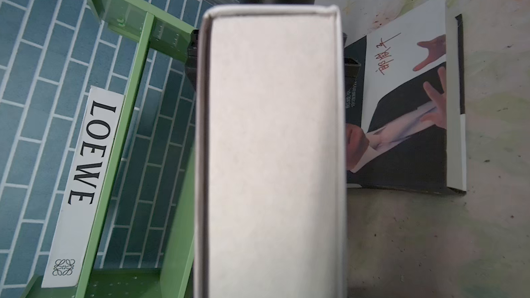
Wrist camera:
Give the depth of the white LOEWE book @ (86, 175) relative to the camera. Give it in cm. Somewhere near 32.4 centimetres.
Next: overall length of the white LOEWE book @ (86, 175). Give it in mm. Probably 271 millimetres.
